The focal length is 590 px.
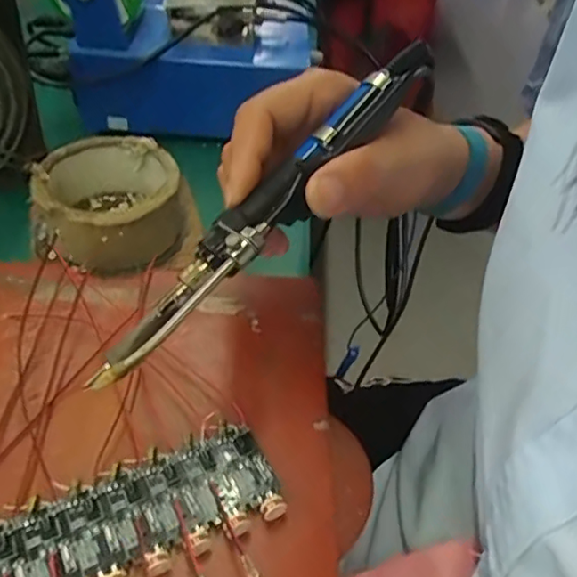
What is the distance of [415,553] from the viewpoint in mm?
320

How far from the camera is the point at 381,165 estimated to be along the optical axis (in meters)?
0.249

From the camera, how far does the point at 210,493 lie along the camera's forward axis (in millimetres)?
234

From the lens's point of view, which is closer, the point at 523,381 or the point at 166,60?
the point at 523,381

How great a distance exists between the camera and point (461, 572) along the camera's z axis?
301 mm

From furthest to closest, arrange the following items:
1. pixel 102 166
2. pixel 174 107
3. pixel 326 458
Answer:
pixel 174 107, pixel 102 166, pixel 326 458

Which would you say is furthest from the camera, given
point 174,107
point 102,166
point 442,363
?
point 442,363

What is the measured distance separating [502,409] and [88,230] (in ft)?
0.782

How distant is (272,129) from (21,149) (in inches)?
9.23

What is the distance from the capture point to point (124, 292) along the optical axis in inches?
12.21

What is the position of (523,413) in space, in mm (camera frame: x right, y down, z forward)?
(92, 49, 229)

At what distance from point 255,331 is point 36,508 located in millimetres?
128

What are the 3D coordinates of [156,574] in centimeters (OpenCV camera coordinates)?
(-4.9, 10.5, 21.6)

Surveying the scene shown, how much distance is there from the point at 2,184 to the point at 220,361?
0.773 ft

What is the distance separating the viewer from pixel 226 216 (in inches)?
9.55

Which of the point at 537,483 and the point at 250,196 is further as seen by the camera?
the point at 250,196

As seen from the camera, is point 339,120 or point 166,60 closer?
point 339,120

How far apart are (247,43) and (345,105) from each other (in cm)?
21.8

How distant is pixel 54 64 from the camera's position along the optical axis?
0.438m

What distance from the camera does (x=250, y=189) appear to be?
0.248 m

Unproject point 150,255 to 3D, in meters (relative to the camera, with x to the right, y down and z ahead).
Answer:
(-0.088, -0.021, 0.375)

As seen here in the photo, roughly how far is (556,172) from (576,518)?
148mm

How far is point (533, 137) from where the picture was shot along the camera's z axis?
0.287m
